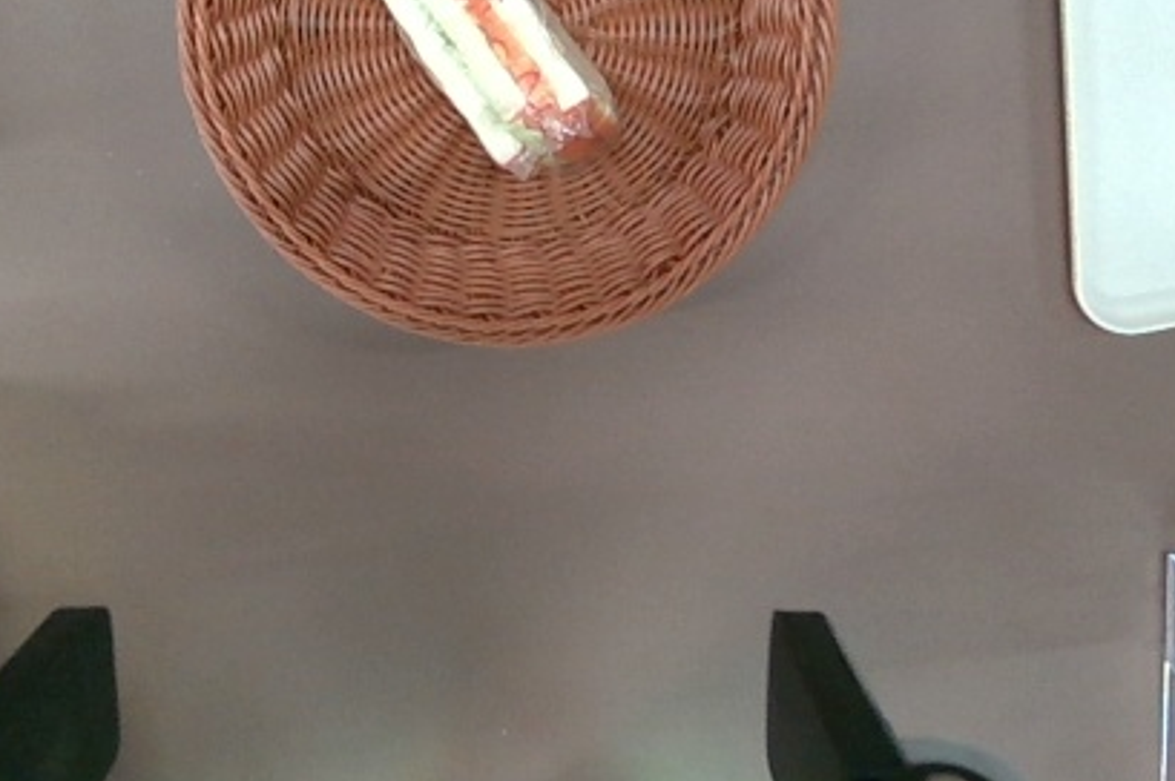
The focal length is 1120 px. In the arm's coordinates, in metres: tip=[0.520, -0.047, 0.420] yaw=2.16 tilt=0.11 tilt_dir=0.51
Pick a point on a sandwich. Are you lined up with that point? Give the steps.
Sandwich: pixel (484, 27)
Spot straight below the gripper: (510, 146)
Offset right in the picture: about -0.008 m
Offset up in the picture: about 0.065 m
Picture right, in the arm's axes = (cos(yaw), sin(yaw)) = (cos(2.16), sin(2.16)) = (-0.556, 0.831)
Picture up, in the arm's axes = (-sin(yaw), cos(yaw)) = (-0.831, -0.556)
Move = offset right * picture right + offset up * picture up = -0.008 * (-0.556, 0.831) + 0.065 * (-0.831, -0.556) = (-0.050, -0.043) m
Target = tip + move = (0.520, -0.047) + (-0.050, -0.043) = (0.470, -0.090) m
Distance to move = sqrt((-0.050)^2 + (-0.043)^2) = 0.066 m
Lined up (within 0.02 m)? 0.066 >= 0.02, so no
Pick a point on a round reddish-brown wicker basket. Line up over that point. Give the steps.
Round reddish-brown wicker basket: pixel (297, 170)
Spot straight below the gripper: (510, 146)
Offset right in the picture: about -0.103 m
Offset up in the picture: about -0.005 m
Picture right, in the arm's axes = (cos(yaw), sin(yaw)) = (cos(2.16), sin(2.16)) = (-0.556, 0.831)
Picture up, in the arm's axes = (-sin(yaw), cos(yaw)) = (-0.831, -0.556)
Move = offset right * picture right + offset up * picture up = -0.103 * (-0.556, 0.831) + (-0.005) * (-0.831, -0.556) = (0.061, -0.083) m
Target = tip + move = (0.520, -0.047) + (0.061, -0.083) = (0.581, -0.130) m
Distance to move = sqrt(0.061^2 + (-0.083)^2) = 0.103 m
Lined up before the move (within 0.02 m)? 0.103 >= 0.02, so no
